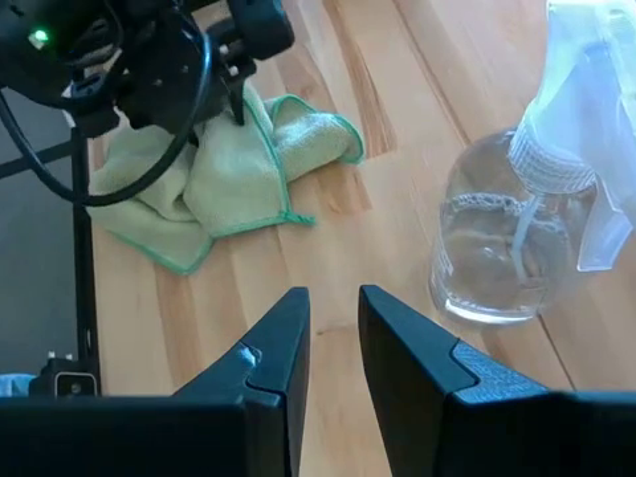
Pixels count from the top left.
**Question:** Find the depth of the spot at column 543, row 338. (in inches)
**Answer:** Maybe 12.7 inches.

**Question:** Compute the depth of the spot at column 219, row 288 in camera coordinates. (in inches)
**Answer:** The depth is 15.2 inches.

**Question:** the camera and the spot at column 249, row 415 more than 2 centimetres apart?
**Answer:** yes

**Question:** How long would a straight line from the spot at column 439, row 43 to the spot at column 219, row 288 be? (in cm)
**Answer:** roughly 32.6 centimetres

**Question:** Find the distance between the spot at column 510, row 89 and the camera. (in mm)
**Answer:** Close to 404 millimetres.

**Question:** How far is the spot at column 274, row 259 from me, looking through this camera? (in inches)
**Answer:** Close to 15.2 inches.

